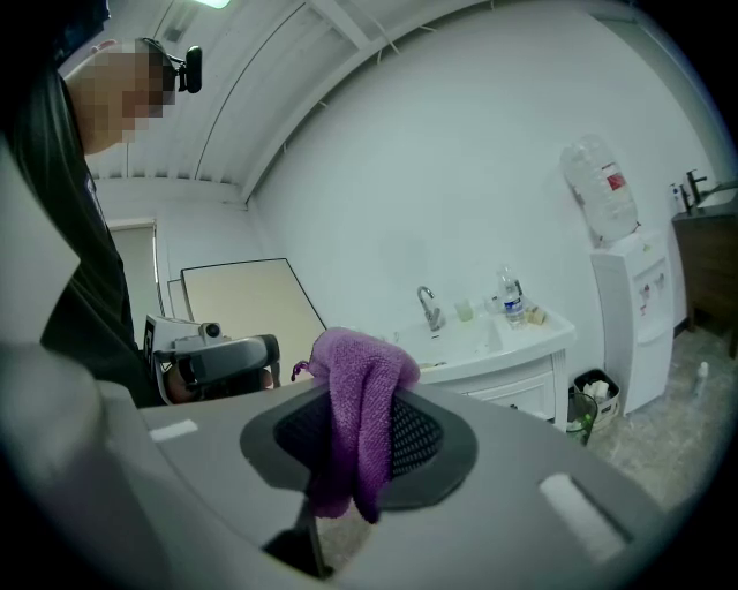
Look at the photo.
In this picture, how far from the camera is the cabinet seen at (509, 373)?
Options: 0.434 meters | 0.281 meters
0.434 meters

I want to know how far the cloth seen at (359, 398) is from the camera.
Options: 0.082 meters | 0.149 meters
0.082 meters

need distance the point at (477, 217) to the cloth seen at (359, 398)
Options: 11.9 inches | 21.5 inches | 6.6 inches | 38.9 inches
38.9 inches

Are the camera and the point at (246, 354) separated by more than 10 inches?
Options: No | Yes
No

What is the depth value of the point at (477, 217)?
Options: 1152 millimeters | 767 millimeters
767 millimeters

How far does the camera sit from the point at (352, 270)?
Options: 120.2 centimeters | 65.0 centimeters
120.2 centimeters

